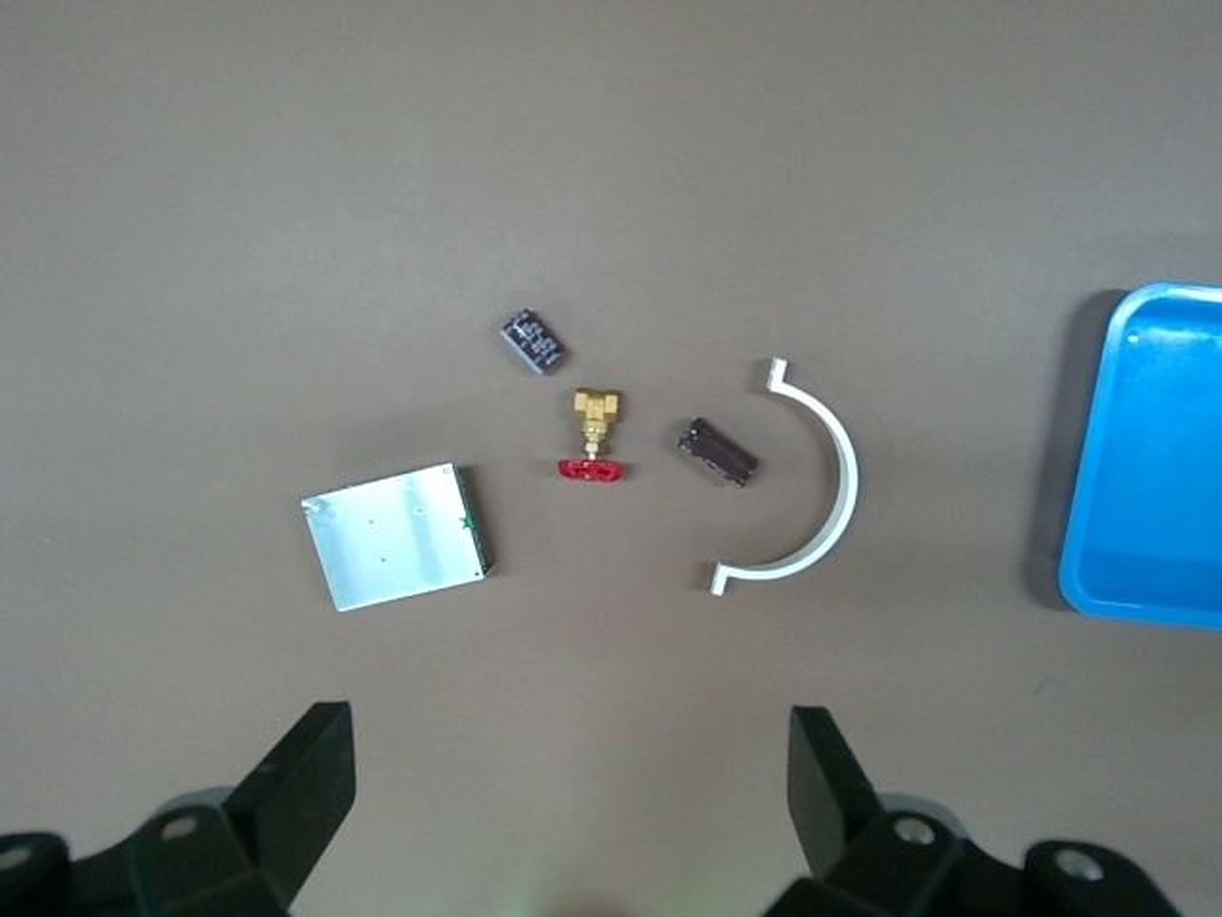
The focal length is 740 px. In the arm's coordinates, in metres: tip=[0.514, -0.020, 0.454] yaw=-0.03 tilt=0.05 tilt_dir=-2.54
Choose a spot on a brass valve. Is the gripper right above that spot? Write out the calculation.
Brass valve: at (596, 405)
Spot straight below the gripper: (629, 474)
Gap right in the picture: about -0.025 m
Gap up in the picture: about 0.058 m
Picture right, in the arm's axes = (cos(yaw), sin(yaw)) = (cos(-0.03), sin(-0.03)) = (1.000, -0.030)
Picture up, in the arm's axes = (-sin(yaw), cos(yaw)) = (0.030, 1.000)
Move = gap right * picture right + gap up * picture up = -0.025 * (1.000, -0.030) + 0.058 * (0.030, 1.000) = (-0.023, 0.059) m
New position = tip + move = (0.514, -0.020) + (-0.023, 0.059) = (0.491, 0.039) m
Length of the move = sqrt((-0.023)^2 + 0.059^2) = 0.063 m
Lined up (within 0.02 m)? 0.063 >= 0.02, so no
